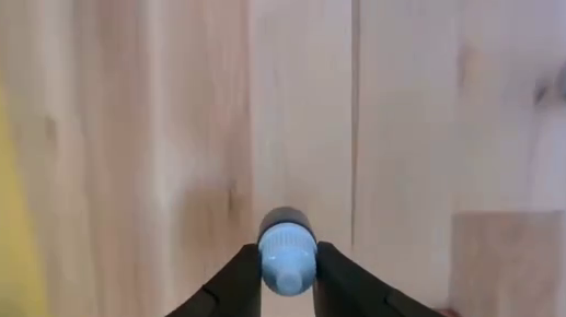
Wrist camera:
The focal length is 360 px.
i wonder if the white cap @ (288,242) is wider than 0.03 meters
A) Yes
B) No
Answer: B) No
